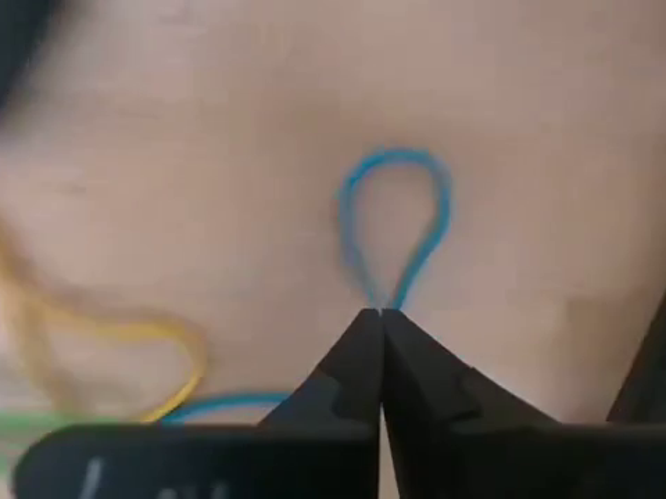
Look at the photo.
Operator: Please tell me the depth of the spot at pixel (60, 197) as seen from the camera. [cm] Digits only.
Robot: 9.4
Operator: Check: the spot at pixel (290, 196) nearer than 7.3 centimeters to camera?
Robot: nope
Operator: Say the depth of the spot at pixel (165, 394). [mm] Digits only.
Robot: 120
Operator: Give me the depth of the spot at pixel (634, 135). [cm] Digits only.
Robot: 10.1
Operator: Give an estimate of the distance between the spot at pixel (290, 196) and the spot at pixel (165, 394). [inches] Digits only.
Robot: 2.6
